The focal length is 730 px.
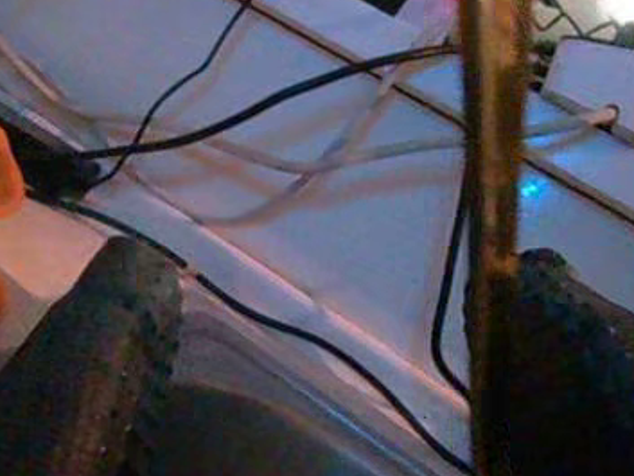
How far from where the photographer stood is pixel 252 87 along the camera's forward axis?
1.744 ft

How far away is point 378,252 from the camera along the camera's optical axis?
1.701 feet

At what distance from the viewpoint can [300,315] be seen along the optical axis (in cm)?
51.9

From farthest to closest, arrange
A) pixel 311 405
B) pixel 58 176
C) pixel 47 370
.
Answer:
pixel 58 176, pixel 311 405, pixel 47 370

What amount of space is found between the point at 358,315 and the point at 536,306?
43.9cm

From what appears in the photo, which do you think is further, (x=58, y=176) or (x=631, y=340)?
(x=58, y=176)

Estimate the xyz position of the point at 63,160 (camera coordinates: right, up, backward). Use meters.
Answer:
(-0.183, 0.055, -0.504)

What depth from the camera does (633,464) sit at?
0.218ft

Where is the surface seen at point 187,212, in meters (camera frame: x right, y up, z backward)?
(-0.101, 0.019, -0.548)

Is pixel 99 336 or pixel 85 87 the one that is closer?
pixel 99 336

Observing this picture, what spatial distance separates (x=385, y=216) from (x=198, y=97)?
6.62 inches

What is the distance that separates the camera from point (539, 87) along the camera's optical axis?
46.7 centimetres

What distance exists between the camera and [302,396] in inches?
17.37

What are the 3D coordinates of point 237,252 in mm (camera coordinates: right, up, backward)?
(-61, -11, -536)

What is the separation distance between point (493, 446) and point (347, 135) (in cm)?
43.8

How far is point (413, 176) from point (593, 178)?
0.117 metres

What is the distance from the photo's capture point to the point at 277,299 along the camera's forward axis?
1.713ft

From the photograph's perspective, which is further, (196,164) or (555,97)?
(196,164)

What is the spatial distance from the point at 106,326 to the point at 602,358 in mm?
50

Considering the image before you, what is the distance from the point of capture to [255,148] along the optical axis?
1.755 ft

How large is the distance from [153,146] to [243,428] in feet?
0.635

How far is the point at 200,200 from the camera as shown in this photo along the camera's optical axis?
0.546m

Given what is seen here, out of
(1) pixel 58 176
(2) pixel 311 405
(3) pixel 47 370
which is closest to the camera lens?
(3) pixel 47 370
